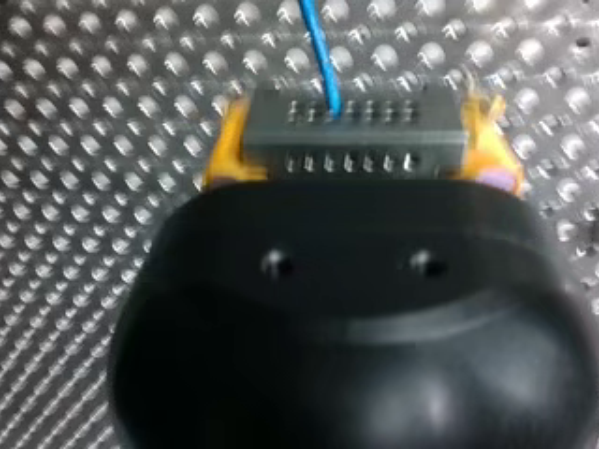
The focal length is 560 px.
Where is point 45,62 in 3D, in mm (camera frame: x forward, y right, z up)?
(294, -128, 82)

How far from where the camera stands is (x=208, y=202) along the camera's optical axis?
91 millimetres

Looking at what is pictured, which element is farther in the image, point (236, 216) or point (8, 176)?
point (8, 176)

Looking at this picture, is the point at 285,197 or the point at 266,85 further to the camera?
the point at 266,85

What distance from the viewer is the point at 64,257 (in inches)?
13.92

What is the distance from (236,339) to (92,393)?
380 millimetres

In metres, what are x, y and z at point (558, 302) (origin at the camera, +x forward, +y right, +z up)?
(0.075, 0.035, -0.011)

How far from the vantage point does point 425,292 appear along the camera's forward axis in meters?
0.071

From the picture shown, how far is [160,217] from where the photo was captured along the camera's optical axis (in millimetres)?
320

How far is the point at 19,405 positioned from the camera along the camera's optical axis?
437 millimetres

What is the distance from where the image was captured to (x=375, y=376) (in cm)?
6.5

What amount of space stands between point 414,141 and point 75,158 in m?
0.248

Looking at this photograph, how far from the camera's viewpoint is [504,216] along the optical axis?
0.084 metres

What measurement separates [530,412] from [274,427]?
0.105 ft

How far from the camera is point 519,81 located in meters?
0.234

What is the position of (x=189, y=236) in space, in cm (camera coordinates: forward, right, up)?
(8.6, -1.6, -0.2)

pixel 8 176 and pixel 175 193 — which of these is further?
pixel 8 176

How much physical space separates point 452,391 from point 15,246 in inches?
13.86

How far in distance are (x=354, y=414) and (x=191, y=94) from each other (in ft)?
0.781

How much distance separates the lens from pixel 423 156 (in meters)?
0.118

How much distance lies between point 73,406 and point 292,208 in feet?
1.295

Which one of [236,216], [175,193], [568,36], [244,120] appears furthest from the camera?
[175,193]

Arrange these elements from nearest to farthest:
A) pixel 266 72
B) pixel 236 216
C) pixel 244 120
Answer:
pixel 236 216 → pixel 244 120 → pixel 266 72
